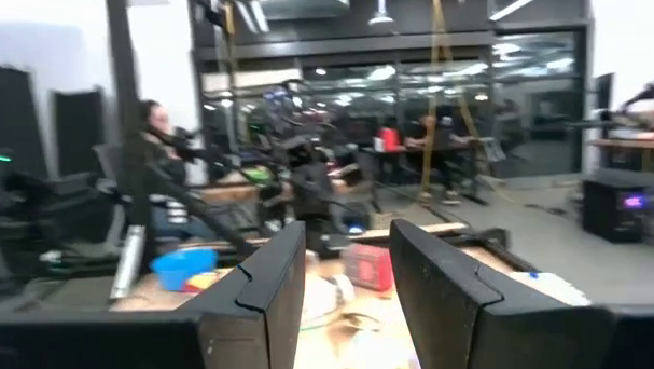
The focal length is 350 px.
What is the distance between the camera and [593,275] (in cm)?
243.6

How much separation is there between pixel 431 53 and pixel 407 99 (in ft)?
2.066

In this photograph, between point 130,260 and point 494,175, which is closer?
point 130,260

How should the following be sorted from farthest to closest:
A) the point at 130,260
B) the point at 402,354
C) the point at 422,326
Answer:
the point at 130,260 → the point at 402,354 → the point at 422,326

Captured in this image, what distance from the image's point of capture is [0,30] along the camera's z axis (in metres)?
3.034

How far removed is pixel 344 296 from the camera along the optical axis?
559 mm

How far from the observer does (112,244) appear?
83.6 cm

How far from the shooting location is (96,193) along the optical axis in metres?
0.884

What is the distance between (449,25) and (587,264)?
3.022 meters

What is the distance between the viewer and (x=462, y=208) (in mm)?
4355

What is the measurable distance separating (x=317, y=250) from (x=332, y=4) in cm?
371.6

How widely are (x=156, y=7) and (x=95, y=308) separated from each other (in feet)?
12.368

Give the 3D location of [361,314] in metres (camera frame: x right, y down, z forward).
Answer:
(0.050, 0.188, 0.511)

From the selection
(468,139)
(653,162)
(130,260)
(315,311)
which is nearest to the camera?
(315,311)

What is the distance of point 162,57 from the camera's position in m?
3.544

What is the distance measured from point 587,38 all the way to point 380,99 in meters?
2.724

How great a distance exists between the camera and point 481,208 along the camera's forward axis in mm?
4258

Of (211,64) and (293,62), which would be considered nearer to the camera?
(211,64)

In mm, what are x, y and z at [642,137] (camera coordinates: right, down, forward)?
(2656, -394, 2950)

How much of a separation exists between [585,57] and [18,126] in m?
6.112

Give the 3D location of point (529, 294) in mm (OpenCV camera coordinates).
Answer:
(36, 19, 63)

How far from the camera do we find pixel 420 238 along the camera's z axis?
0.294 feet

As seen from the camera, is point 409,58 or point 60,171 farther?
point 409,58
